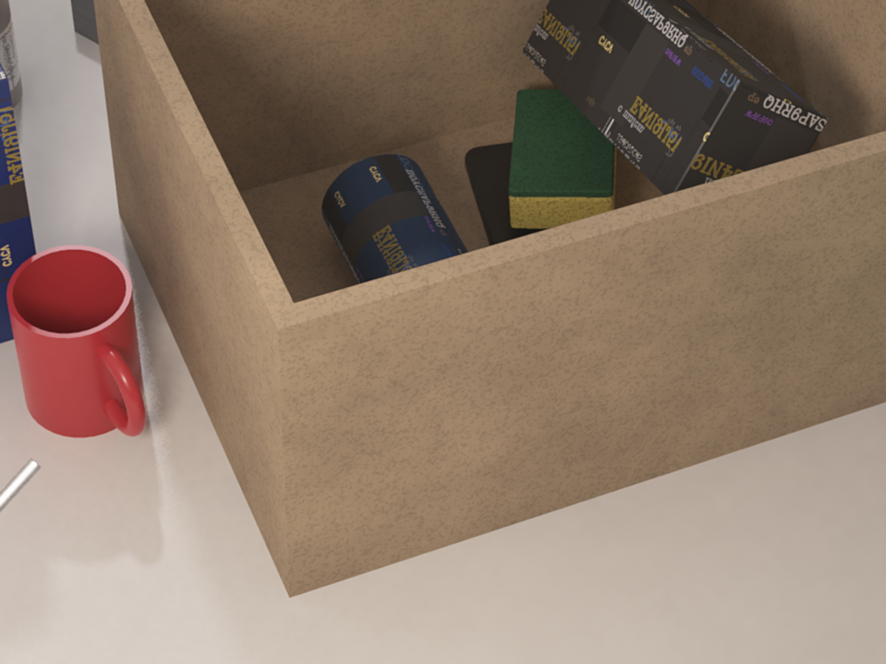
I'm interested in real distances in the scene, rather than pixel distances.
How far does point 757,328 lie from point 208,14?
0.355 m

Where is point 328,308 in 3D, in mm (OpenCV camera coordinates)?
(-52, -11, 1043)

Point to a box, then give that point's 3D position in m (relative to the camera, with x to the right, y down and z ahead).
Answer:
[671,89], at (0.124, -0.132, 1.230)

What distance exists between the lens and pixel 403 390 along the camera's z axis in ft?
3.632

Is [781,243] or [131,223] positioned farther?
[131,223]

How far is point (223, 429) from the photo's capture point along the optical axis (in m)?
1.246

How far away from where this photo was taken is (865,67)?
1261mm

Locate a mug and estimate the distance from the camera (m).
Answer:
(83, 364), 1.219 m

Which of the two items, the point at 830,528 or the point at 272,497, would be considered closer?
the point at 272,497

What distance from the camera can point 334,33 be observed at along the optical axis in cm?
132.2

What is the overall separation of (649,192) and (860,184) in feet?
0.913

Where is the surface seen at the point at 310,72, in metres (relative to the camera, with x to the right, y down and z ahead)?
(-0.078, -0.153, 1.338)

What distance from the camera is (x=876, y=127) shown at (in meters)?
1.270

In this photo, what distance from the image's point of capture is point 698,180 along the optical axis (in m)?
1.203

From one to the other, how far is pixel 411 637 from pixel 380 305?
0.221 metres

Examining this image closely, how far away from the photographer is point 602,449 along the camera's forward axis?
1.217 meters

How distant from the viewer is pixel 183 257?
1.212 metres

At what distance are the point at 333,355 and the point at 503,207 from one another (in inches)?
13.17

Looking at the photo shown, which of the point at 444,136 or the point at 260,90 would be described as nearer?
the point at 260,90
